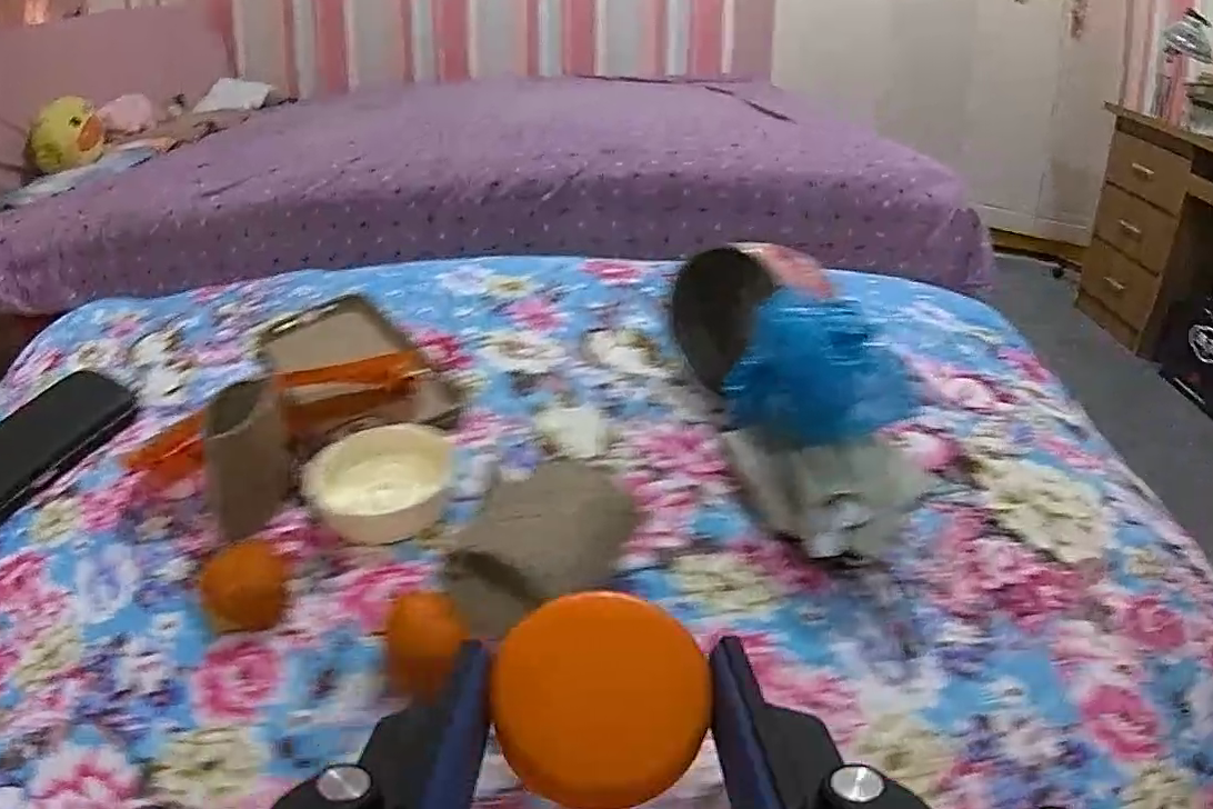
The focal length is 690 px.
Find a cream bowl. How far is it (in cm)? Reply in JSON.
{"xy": [379, 481], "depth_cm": 27.7}
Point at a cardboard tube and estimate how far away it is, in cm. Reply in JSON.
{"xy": [246, 459], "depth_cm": 23.7}
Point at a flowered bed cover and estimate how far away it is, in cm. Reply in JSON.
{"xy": [40, 748], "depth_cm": 16.2}
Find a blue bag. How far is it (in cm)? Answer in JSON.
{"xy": [818, 376], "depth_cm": 23.2}
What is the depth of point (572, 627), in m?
0.117
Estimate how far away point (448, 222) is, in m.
0.933
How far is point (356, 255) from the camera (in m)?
0.946
